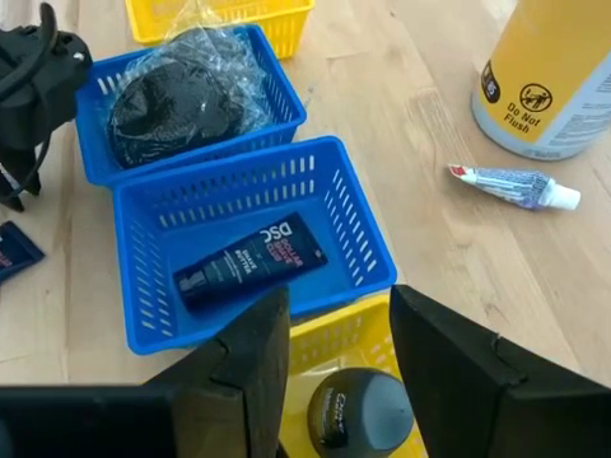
The dark tube measures 1.4 inches across.
Based on the photo, the length of the dark tube is estimated at 4.0 inches.
